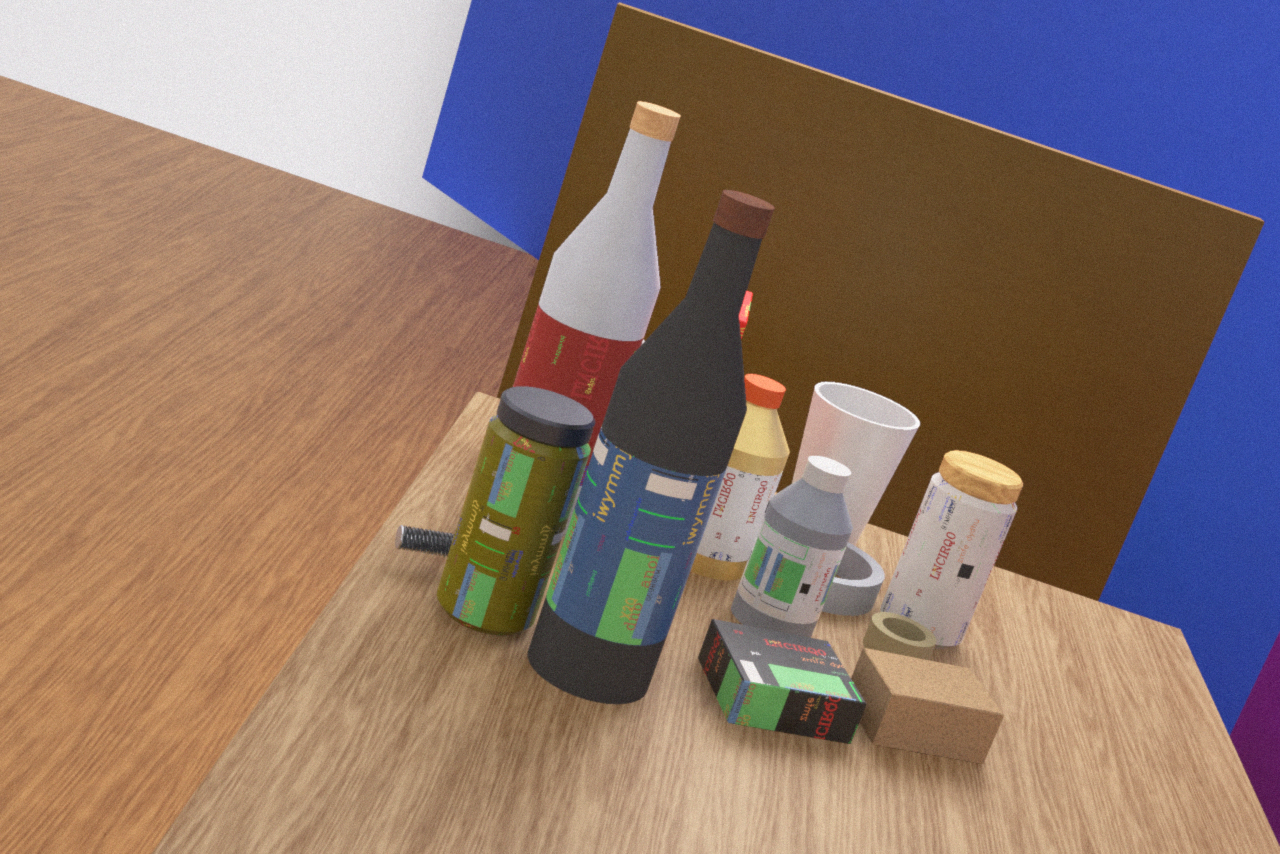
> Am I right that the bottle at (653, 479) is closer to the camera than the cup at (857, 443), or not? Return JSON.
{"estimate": true}
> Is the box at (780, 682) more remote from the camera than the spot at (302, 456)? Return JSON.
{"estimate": false}
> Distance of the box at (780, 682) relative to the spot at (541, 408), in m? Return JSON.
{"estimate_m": 0.218}
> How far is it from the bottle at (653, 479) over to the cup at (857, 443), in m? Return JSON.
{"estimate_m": 0.391}
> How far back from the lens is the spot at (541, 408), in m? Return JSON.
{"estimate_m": 1.045}
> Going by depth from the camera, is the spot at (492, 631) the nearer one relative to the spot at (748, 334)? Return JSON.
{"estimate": true}
